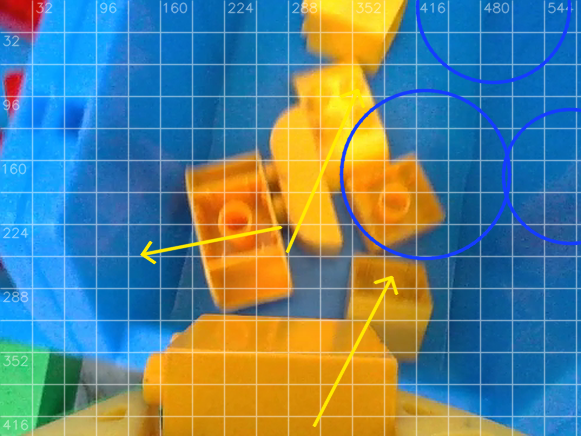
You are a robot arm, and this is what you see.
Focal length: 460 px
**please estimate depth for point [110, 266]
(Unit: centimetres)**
About 15 centimetres

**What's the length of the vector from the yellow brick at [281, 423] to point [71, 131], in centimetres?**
About 9 centimetres

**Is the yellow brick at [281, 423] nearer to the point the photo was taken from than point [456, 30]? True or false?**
True

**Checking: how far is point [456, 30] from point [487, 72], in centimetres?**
About 4 centimetres

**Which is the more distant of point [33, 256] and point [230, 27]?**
Point [230, 27]

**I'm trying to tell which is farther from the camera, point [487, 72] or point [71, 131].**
Point [487, 72]

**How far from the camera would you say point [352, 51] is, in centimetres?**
About 23 centimetres

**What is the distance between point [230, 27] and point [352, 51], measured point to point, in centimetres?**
About 6 centimetres

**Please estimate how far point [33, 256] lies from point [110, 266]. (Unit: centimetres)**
About 3 centimetres

